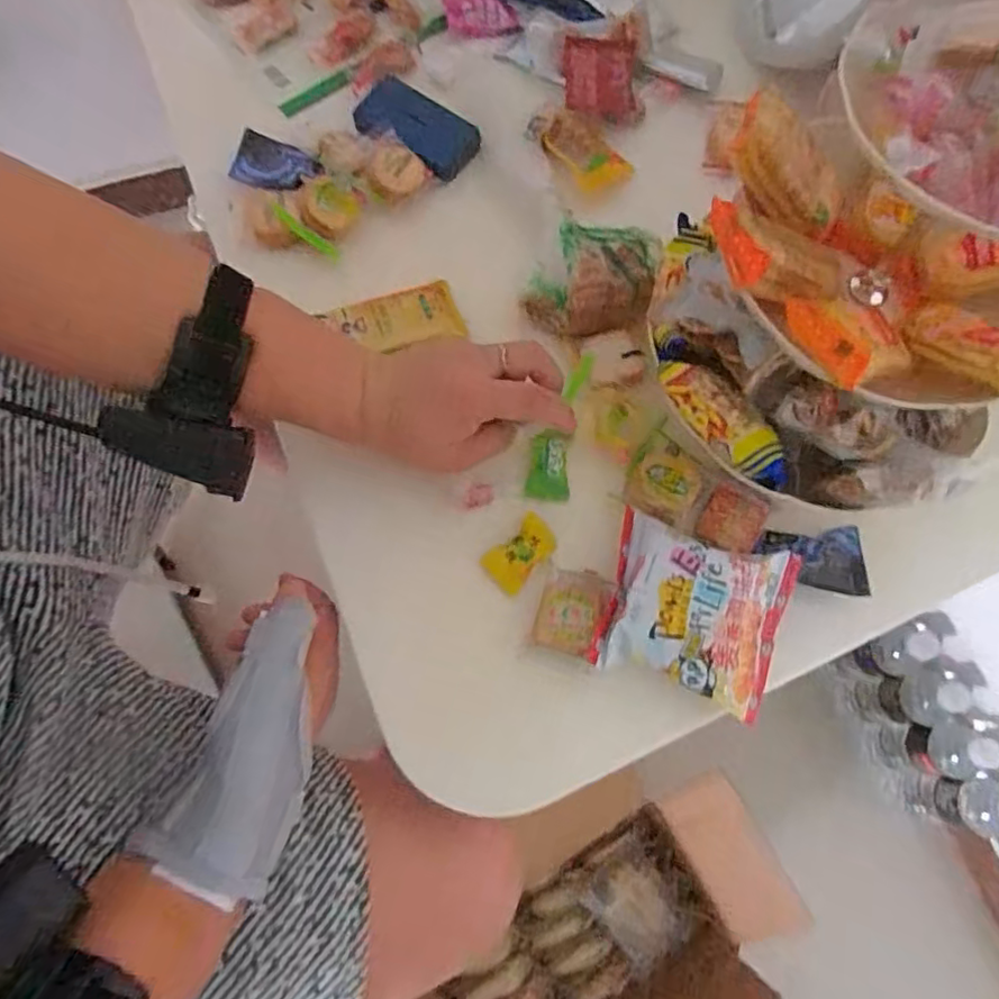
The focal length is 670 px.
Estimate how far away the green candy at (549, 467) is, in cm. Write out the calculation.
Edges: (553, 433), (545, 503)
Physical size ≈ 4.8 cm
Apparent size = √((553 - 545)² + (503 - 433)²) = 70 px
Depth = focal length · physical size / apparent size = 670 · 4.8 / 70 = 45.9 cm
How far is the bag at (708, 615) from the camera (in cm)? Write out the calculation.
Edges: (613, 593), (777, 640)
Physical size ≈ 10.5 cm
Apparent size = √((777 - 613)² + (640 - 593)²) = 171 px
Depth = focal length · physical size / apparent size = 670 · 10.5 / 171 = 41.1 cm
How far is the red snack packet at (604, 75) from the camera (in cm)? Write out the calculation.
Edges: (604, 36), (604, 123)
Physical size ≈ 7.2 cm
Apparent size = 123 - 36 = 87 px
Depth = focal length · physical size / apparent size = 670 · 7.2 / 87 = 55.4 cm
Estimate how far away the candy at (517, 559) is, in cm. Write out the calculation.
Edges: (490, 581), (547, 525)
Physical size ≈ 5.2 cm
Apparent size = √((547 - 490)² + (581 - 525)²) = 80 px
Depth = focal length · physical size / apparent size = 670 · 5.2 / 80 = 43.5 cm
